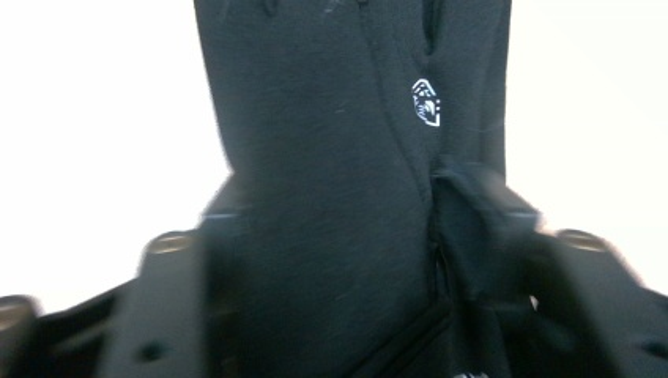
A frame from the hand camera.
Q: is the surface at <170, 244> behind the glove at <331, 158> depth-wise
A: Nope
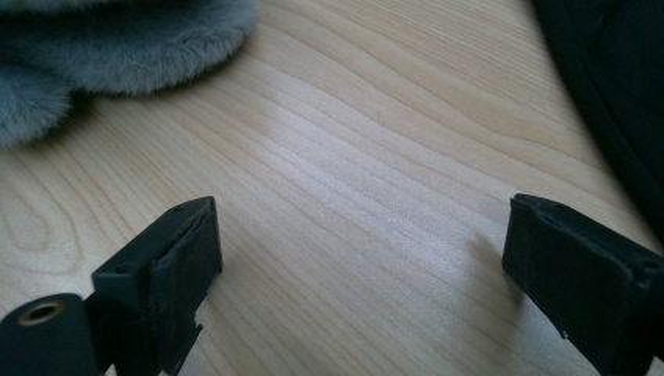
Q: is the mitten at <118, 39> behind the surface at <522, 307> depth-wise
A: Yep
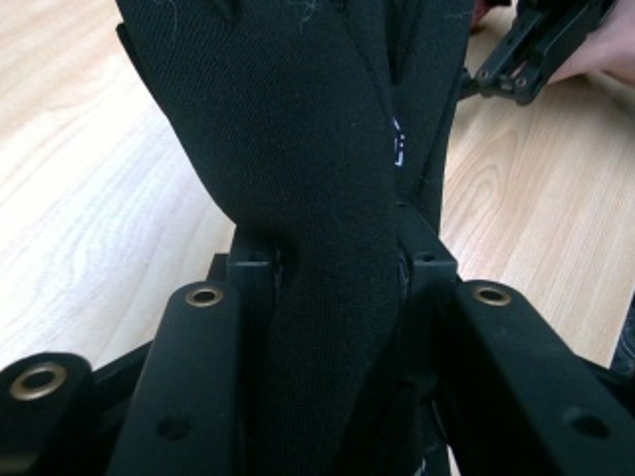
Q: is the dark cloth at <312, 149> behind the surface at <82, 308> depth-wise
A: Nope
